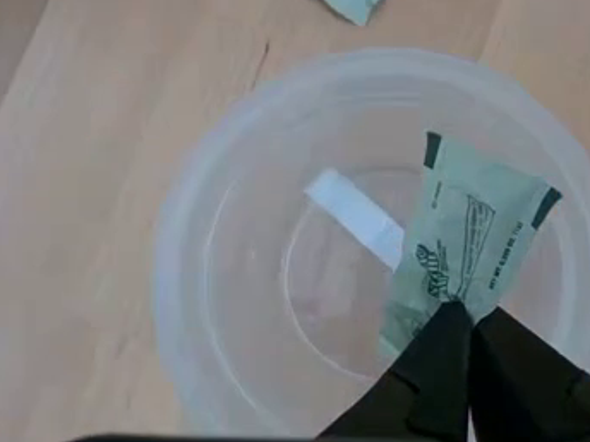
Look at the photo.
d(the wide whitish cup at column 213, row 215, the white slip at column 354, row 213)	5.5 cm
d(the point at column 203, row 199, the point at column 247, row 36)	8.0 cm
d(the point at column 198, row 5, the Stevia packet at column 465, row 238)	13.7 cm
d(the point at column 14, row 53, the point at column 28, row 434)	12.2 cm
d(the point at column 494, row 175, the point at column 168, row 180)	12.1 cm
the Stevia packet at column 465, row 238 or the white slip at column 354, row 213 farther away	The white slip
